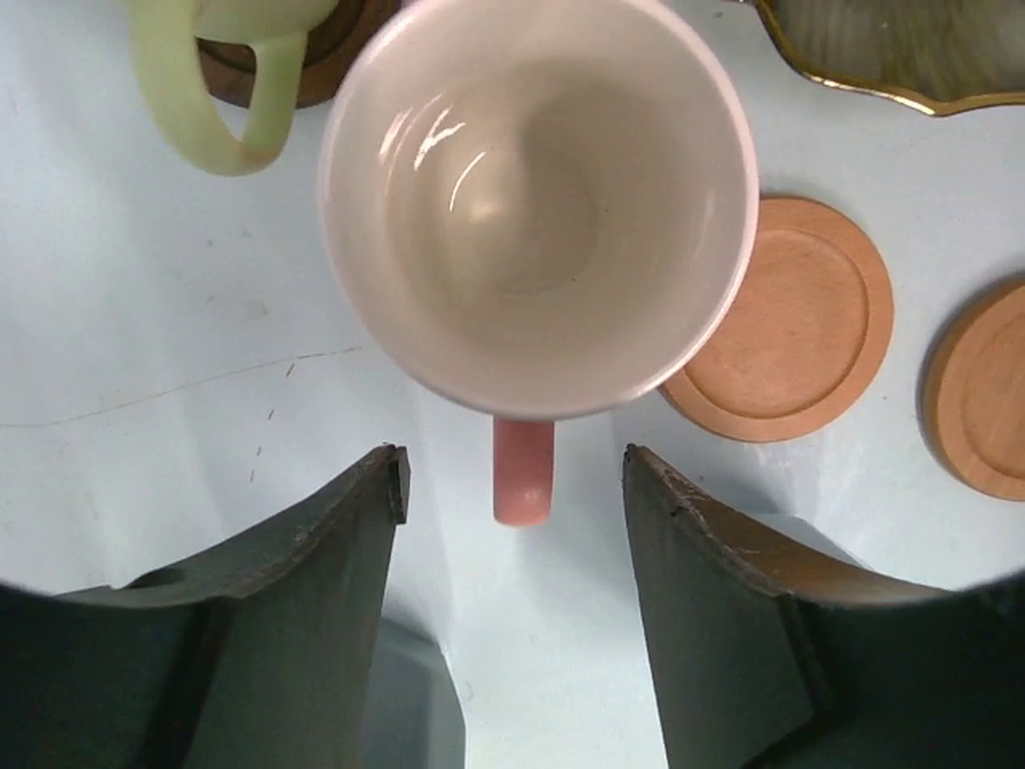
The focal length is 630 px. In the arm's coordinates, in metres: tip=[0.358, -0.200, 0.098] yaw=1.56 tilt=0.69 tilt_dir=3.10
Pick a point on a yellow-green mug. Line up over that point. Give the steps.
Yellow-green mug: pixel (273, 28)
Where the gripper would land: (510, 463)
Gap right in the picture: about -0.064 m
Gap up in the picture: about 0.112 m
Picture right, in the arm's axes = (cos(yaw), sin(yaw)) = (cos(1.56), sin(1.56)) = (0.011, 1.000)
Picture up, in the arm's axes = (-sin(yaw), cos(yaw)) = (-1.000, 0.011)
Move = gap right * picture right + gap up * picture up = -0.064 * (0.011, 1.000) + 0.112 * (-1.000, 0.011) = (-0.113, -0.063) m
Target = tip + move = (0.358, -0.200) + (-0.113, -0.063) = (0.245, -0.263) m
Distance to move = sqrt((-0.113)^2 + (-0.063)^2) = 0.129 m
Already lined up (within 0.02 m)? 0.129 >= 0.02, so no
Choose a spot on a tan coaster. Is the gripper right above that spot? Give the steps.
Tan coaster: pixel (798, 345)
Where the gripper would land: (510, 463)
Gap right in the picture: about 0.109 m
Gap up in the picture: about 0.017 m
Picture right, in the arm's axes = (cos(yaw), sin(yaw)) = (cos(1.56), sin(1.56)) = (0.011, 1.000)
Picture up, in the arm's axes = (-sin(yaw), cos(yaw)) = (-1.000, 0.011)
Move = gap right * picture right + gap up * picture up = 0.109 * (0.011, 1.000) + 0.017 * (-1.000, 0.011) = (-0.016, 0.109) m
Target = tip + move = (0.358, -0.200) + (-0.016, 0.109) = (0.342, -0.091) m
Distance to move = sqrt((-0.016)^2 + 0.109^2) = 0.110 m
Lined up (within 0.02 m)? 0.110 >= 0.02, so no
